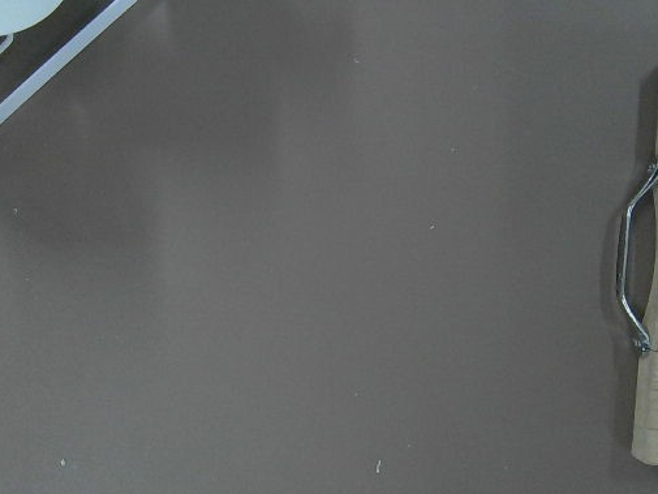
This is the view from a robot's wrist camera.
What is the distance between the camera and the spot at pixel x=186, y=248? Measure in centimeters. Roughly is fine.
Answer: roughly 34cm
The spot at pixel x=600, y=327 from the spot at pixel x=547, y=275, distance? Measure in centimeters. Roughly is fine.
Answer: roughly 4cm
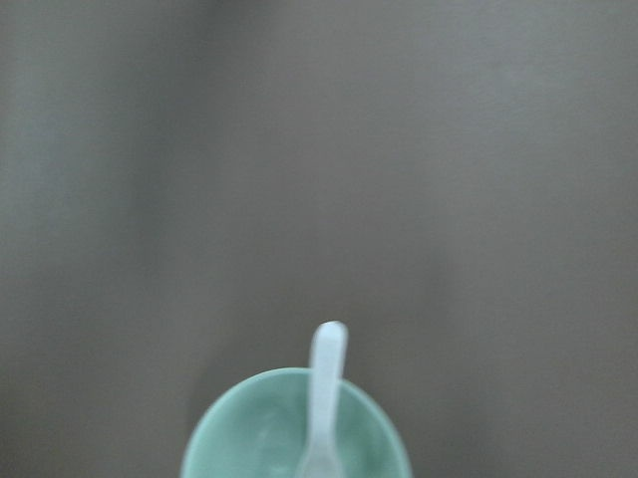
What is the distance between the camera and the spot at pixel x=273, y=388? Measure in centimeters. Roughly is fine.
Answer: roughly 29cm
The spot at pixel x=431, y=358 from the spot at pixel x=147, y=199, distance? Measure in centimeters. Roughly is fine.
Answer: roughly 25cm
